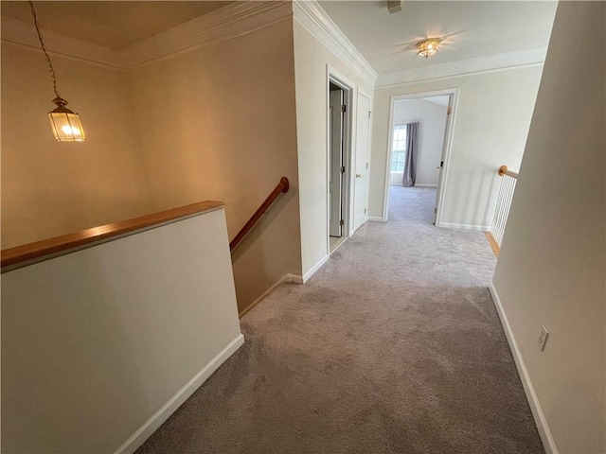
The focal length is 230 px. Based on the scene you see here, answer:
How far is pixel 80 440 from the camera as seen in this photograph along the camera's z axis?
902 mm

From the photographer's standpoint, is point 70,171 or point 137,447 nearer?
point 137,447

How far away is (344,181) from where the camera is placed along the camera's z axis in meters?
3.24

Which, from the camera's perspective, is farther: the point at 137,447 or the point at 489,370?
the point at 489,370

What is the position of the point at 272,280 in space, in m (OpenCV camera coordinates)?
(-0.33, 0.57, 2.50)

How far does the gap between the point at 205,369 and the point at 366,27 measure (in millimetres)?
3057

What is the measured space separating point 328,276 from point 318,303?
46cm

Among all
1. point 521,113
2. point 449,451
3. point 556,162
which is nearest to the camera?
point 449,451

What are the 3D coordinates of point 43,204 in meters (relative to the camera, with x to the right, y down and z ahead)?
(-2.48, -0.21, 2.23)

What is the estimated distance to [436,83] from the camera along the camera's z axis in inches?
133

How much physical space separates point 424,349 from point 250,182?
6.39 feet

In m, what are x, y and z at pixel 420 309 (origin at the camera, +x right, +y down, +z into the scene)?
(0.96, 0.68, 1.91)

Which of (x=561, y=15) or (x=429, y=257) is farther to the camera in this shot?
(x=429, y=257)

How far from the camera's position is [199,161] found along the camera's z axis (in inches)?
98.3

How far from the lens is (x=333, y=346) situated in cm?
159

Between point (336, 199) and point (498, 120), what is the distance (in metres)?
2.42

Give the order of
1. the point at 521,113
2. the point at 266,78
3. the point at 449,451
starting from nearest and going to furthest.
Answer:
the point at 449,451 < the point at 266,78 < the point at 521,113

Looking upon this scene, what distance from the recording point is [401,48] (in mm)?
2650

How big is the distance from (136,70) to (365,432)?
370 cm

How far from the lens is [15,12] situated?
1805mm

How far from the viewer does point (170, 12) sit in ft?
6.19

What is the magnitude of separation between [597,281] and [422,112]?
25.9 feet

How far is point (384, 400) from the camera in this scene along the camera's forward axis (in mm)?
1232
